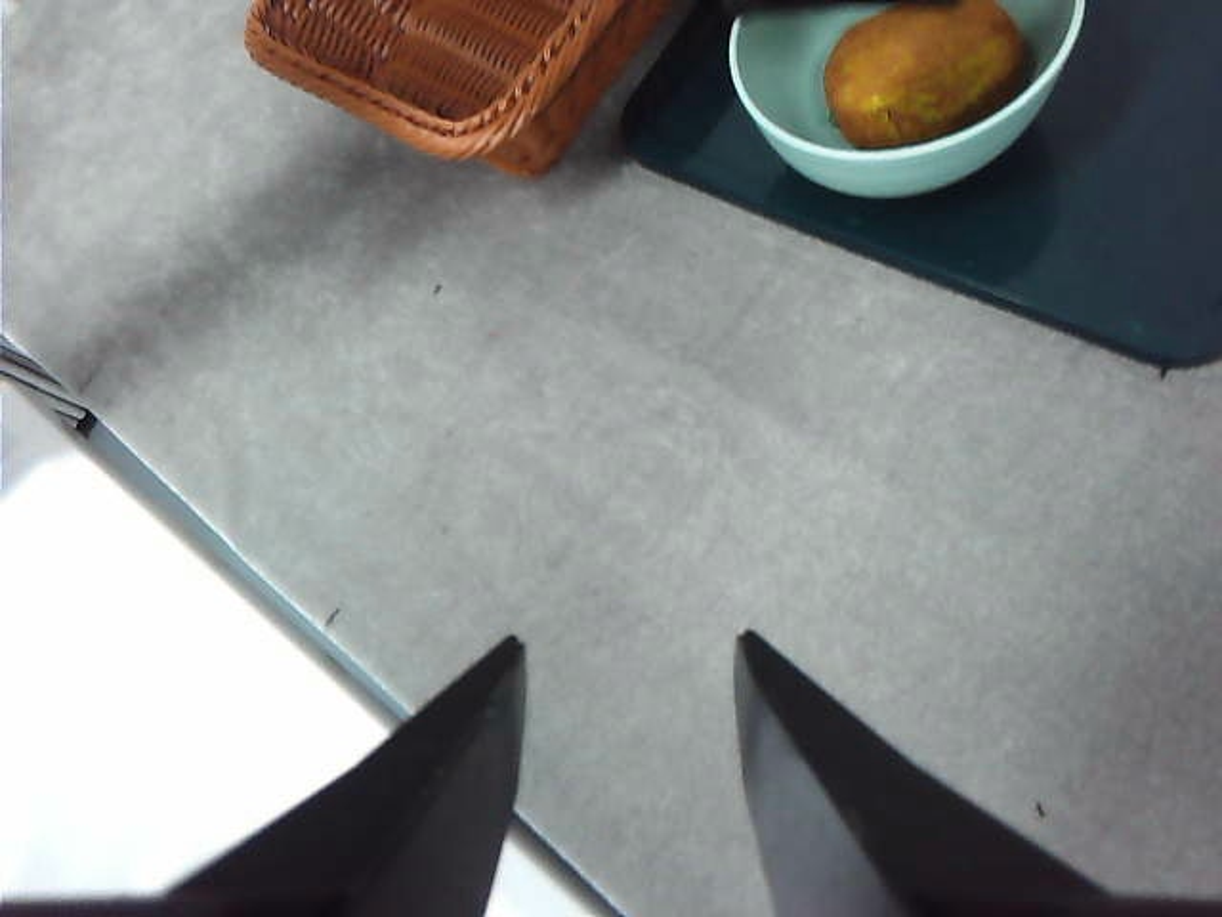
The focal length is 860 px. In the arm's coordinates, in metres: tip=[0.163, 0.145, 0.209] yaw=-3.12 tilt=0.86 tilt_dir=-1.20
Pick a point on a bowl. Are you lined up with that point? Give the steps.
Bowl: pixel (804, 119)
Spot straight below the gripper: (834, 770)
Offset right in the image ≈ 0.015 m (measured in the arm's xy plane; from this camera angle, the point appears left of the landing spot)
Offset up in the image ≈ 0.245 m
Image right, in the arm's axes = (cos(yaw), sin(yaw)) = (cos(-3.12), sin(-3.12)) = (-1.000, -0.022)
Image up, in the arm's axes = (-sin(yaw), cos(yaw)) = (0.022, -1.000)
Move = offset right · image right + offset up · image up = 0.015 · (-1.000, -0.022) + 0.245 · (0.022, -1.000) = (-0.010, -0.245) m
New position = tip + move = (0.163, 0.145) + (-0.010, -0.245) = (0.153, -0.100) m
Length of the move = √((-0.010)² + (-0.245)²) = 0.245 m
Lined up (within 0.02 m)? 0.245 ≥ 0.02, so no
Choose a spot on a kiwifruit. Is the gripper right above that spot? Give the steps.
Kiwifruit: pixel (925, 75)
Spot straight below the gripper: (834, 770)
Offset right in the image ≈ 0.060 m
Offset up in the image ≈ 0.225 m
Image right, in the arm's axes = (cos(yaw), sin(yaw)) = (cos(-3.12), sin(-3.12)) = (-1.000, -0.022)
Image up, in the arm's axes = (-sin(yaw), cos(yaw)) = (0.022, -1.000)
Move = offset right · image right + offset up · image up = 0.060 · (-1.000, -0.022) + 0.225 · (0.022, -1.000) = (-0.055, -0.226) m
New position = tip + move = (0.163, 0.145) + (-0.055, -0.226) = (0.108, -0.081) m
Length of the move = √((-0.055)² + (-0.226)²) = 0.233 m
Lined up (within 0.02 m)? 0.233 ≥ 0.02, so no
